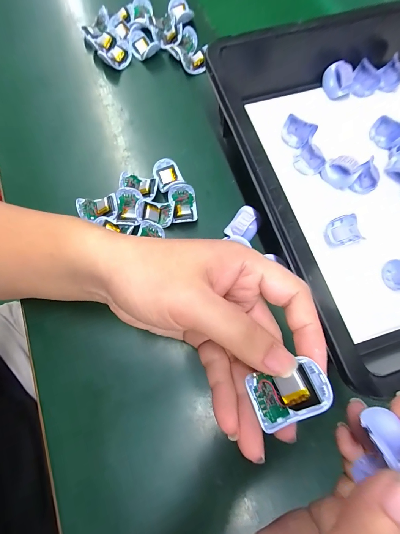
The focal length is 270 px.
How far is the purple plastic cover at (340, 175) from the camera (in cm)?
30.3
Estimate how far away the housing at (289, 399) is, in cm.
14.7
